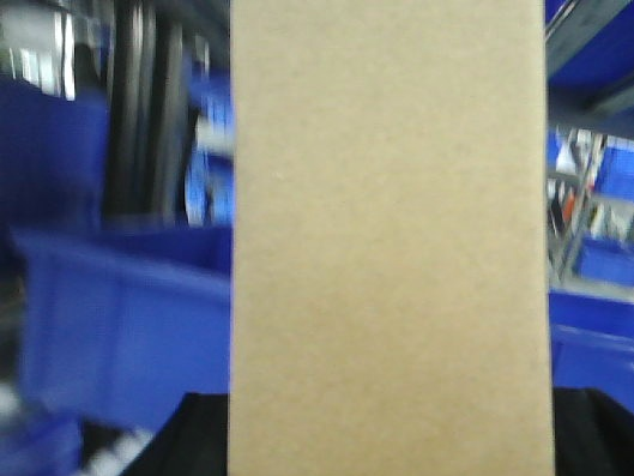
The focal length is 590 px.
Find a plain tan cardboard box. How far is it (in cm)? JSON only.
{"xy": [392, 413], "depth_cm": 8.8}
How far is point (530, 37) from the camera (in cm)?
9.0
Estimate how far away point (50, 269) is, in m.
0.555
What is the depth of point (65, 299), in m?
0.555
